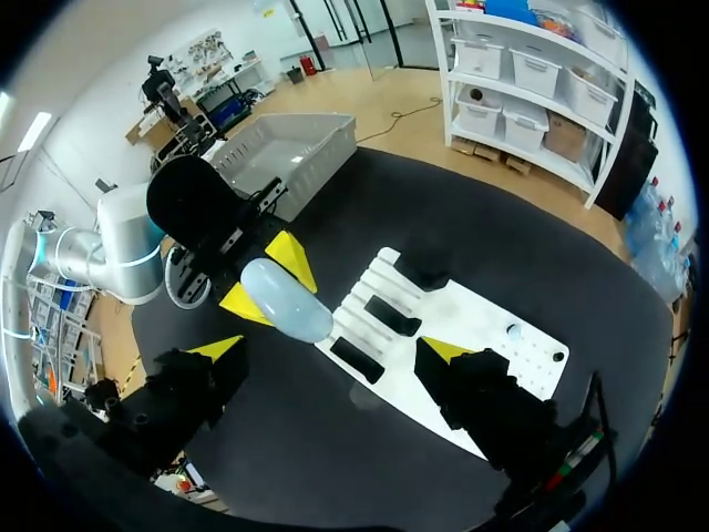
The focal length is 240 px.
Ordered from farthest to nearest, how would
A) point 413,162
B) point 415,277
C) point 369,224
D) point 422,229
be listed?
point 413,162, point 369,224, point 422,229, point 415,277

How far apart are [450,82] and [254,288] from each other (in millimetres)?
1662

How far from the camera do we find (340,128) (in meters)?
0.369

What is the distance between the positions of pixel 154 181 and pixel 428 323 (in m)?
0.298

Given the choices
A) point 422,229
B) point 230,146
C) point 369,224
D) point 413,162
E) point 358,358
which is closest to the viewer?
point 358,358

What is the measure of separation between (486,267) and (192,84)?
4.266 meters

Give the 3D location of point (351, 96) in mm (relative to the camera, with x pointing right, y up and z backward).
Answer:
(132, 1867, -2240)

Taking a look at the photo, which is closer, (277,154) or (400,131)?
(277,154)

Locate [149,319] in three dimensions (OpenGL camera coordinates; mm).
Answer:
(-453, -145, -404)

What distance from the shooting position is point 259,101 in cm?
319.1

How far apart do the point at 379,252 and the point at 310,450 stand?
0.273 metres

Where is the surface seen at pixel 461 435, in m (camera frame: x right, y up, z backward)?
(0.128, -0.187, -0.169)

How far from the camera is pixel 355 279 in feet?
1.006

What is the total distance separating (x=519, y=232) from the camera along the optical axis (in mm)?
262

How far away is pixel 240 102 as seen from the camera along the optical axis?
2853 millimetres

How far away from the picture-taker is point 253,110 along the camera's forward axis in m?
3.078

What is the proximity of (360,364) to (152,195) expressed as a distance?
0.800 feet

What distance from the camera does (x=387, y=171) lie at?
1.282ft

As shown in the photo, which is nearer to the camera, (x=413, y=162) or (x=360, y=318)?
(x=360, y=318)

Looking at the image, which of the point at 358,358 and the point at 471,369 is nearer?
the point at 471,369

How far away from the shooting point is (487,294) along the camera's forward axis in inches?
9.52

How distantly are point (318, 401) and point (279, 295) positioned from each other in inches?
7.98

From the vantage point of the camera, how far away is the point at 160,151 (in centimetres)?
209.0
